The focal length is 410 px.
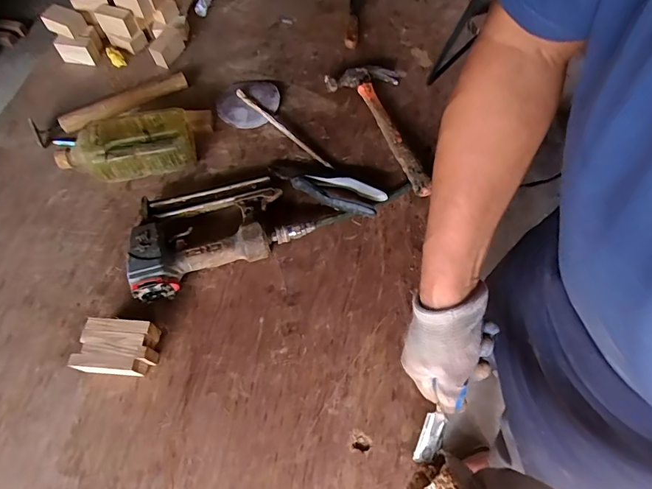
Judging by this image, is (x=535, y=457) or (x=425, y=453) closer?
(x=425, y=453)

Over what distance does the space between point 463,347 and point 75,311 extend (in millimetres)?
519

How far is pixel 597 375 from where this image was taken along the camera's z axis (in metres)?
0.369

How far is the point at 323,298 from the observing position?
587 millimetres

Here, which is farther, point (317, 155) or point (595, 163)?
point (317, 155)

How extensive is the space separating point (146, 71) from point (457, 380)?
0.777 meters

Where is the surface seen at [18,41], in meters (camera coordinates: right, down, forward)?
(-1.353, -0.895, 1.809)

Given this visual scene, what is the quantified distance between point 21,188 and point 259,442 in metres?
0.554

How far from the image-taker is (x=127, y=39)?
78.8cm

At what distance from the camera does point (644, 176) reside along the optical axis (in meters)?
0.213

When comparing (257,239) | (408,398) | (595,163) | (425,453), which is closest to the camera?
(595,163)

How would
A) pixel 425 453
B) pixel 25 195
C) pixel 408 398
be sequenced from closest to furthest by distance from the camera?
pixel 425 453, pixel 408 398, pixel 25 195

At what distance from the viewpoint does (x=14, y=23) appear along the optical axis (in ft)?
5.814

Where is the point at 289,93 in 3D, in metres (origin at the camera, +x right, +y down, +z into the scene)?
(-0.066, -0.278, 0.755)

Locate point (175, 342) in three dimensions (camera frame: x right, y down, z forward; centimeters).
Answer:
(-20.6, 13.3, 56.3)

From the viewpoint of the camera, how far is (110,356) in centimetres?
51.1

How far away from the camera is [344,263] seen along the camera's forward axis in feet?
2.007

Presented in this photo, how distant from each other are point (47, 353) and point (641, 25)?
67.8cm

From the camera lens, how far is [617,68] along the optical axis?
222 mm

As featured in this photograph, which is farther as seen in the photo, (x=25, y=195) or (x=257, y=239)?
(x=25, y=195)

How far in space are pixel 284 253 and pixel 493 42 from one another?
0.390 m

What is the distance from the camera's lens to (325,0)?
0.872 m

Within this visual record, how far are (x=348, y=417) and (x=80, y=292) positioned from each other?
1.364ft
